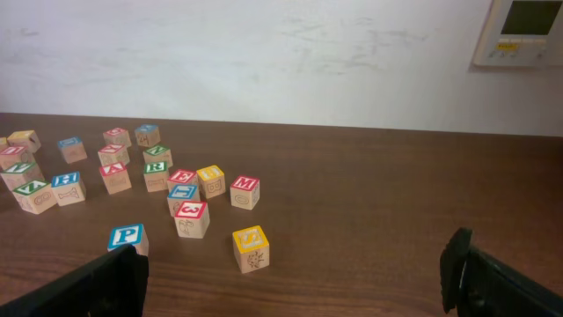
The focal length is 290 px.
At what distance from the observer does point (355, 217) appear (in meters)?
0.371

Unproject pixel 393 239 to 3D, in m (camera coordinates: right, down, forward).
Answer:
(0.137, 0.097, 0.339)

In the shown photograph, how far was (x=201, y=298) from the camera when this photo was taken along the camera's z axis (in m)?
0.266

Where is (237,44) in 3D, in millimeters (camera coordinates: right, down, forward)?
(-80, -221, 557)

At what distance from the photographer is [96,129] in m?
0.592

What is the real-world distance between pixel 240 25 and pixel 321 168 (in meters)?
0.311

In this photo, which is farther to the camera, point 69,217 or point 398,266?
point 69,217

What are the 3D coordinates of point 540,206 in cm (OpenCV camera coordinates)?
(36.9, 6.9, 39.9)

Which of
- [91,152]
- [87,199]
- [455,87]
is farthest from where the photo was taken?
[455,87]

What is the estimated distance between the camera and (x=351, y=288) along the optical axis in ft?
0.917

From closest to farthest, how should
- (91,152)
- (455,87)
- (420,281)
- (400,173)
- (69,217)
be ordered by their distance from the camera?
(420,281) → (69,217) → (400,173) → (91,152) → (455,87)

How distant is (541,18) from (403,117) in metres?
0.274

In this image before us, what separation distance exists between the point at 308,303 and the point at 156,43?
21.35 inches

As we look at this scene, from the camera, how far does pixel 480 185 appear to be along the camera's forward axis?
0.442 meters

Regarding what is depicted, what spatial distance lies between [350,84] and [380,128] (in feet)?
0.397

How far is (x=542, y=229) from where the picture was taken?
1.179ft

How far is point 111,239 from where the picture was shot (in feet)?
0.948

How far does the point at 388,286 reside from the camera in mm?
282

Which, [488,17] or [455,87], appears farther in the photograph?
[455,87]

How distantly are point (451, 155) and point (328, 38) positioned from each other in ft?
1.043

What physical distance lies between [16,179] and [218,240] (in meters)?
0.306

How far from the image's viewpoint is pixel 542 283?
0.948ft
